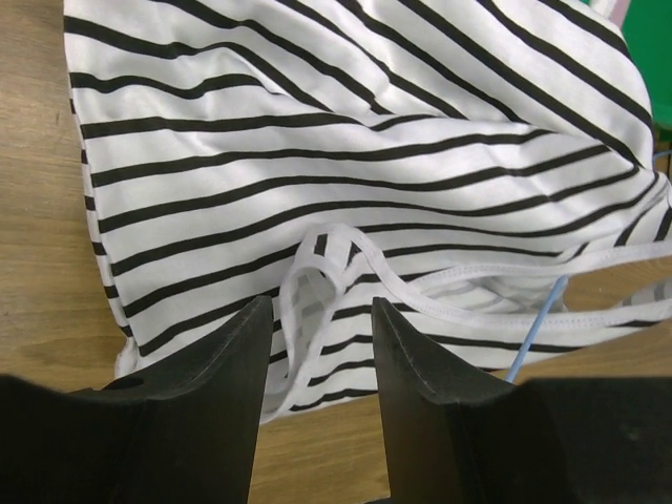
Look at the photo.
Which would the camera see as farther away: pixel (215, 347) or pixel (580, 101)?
The farther one is pixel (580, 101).
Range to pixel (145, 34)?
Around 147 millimetres.
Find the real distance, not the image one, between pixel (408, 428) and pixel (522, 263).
I get 188 millimetres.
